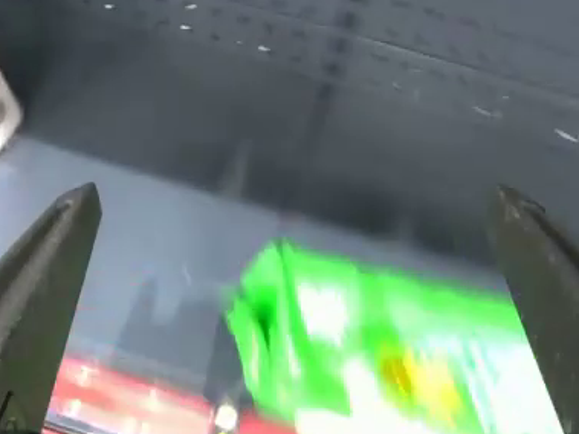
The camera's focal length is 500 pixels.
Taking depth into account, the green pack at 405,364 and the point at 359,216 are 17.4 cm apart.
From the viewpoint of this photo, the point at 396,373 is 21.6 cm away.
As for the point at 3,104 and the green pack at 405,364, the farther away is the point at 3,104.
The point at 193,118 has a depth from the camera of 40.6 cm.
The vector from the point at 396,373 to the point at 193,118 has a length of 27.1 cm.
